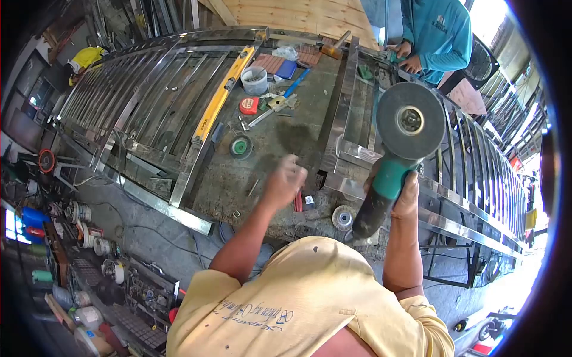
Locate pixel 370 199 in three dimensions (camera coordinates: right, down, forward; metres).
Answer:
(0.160, 0.047, 0.277)

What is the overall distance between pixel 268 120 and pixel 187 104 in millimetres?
394

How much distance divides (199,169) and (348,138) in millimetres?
588

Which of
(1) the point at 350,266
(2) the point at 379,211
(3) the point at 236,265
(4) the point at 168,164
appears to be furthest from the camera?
(4) the point at 168,164

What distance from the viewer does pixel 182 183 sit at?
1.974 ft

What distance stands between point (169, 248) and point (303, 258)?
125.5cm

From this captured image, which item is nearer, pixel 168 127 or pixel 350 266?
pixel 350 266

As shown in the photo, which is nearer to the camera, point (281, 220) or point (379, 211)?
point (379, 211)

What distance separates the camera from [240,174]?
2.176 ft

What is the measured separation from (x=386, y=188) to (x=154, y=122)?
37.29 inches

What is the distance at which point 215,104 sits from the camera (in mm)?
663

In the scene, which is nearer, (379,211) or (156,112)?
(379,211)

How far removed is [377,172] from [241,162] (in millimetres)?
502

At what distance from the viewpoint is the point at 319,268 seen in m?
0.295

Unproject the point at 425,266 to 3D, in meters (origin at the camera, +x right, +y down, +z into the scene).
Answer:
(1.331, 0.844, 1.049)

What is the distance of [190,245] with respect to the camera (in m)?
1.166

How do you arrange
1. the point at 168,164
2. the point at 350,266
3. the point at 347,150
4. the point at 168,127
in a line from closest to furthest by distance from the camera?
the point at 350,266, the point at 347,150, the point at 168,164, the point at 168,127

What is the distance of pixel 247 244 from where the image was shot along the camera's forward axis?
1.223 feet

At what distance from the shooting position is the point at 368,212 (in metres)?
0.287

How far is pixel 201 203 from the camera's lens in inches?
24.73

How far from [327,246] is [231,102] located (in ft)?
2.208

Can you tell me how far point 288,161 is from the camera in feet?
1.469

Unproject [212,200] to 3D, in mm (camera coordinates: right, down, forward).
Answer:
(-226, 106, 629)
